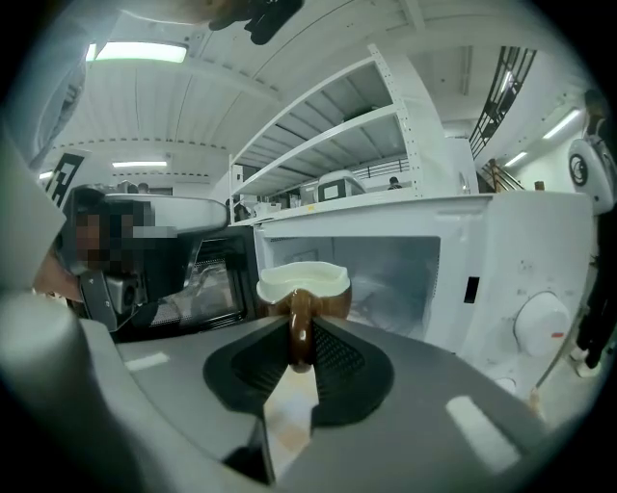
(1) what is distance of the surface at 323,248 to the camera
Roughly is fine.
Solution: 45 centimetres
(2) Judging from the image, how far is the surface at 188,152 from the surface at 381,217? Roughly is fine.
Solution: 395 centimetres
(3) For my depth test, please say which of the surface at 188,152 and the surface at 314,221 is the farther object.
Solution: the surface at 188,152
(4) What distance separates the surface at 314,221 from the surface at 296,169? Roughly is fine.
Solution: 126 centimetres
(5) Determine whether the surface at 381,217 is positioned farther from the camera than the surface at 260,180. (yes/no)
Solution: no
